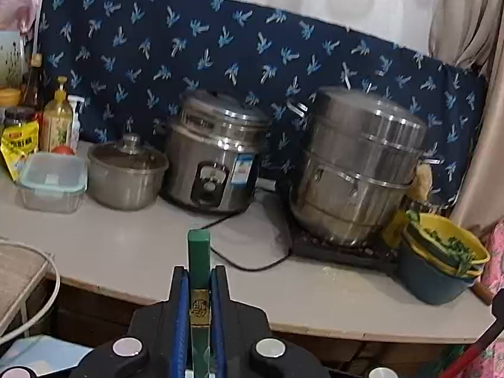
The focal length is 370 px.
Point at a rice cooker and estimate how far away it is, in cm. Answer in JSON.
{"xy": [216, 157], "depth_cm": 81.1}
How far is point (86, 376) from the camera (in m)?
0.065
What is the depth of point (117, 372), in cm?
6.8
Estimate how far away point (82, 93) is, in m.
1.104
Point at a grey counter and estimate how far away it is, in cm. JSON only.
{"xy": [139, 247], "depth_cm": 70.0}
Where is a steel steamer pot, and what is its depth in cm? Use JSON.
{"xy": [358, 163], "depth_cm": 69.9}
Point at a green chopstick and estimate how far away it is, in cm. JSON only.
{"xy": [198, 265], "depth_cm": 11.4}
